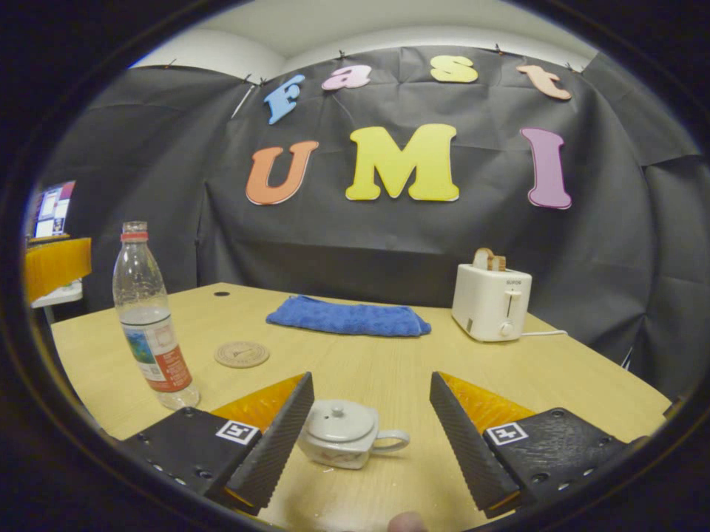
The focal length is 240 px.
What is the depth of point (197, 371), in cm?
26.0
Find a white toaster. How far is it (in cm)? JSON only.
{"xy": [491, 301], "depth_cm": 45.2}
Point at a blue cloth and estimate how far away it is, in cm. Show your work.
Position in the image: (348, 317)
Endpoints: (276, 310), (430, 326)
Size in pixels = √((430 − 276)² + (326 − 310)²) = 155 px
Physical size ≈ 35.7 cm
Distance from the camera = focal length × physical size / size in pixels = 240 × 35.7 / 155 = 55.3 cm
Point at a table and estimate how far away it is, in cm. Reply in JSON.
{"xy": [373, 362], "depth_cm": 37.0}
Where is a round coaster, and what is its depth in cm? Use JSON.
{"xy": [241, 354], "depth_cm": 33.4}
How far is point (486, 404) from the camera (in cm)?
9.6
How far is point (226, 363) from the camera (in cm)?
29.6
